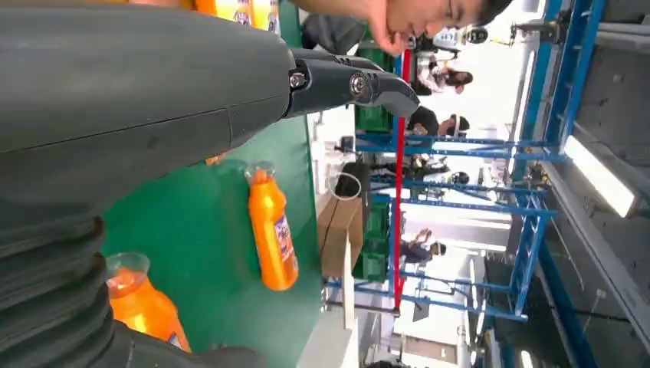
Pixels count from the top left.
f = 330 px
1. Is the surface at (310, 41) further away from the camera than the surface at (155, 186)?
yes
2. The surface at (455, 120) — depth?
I'd estimate 319.4 cm.
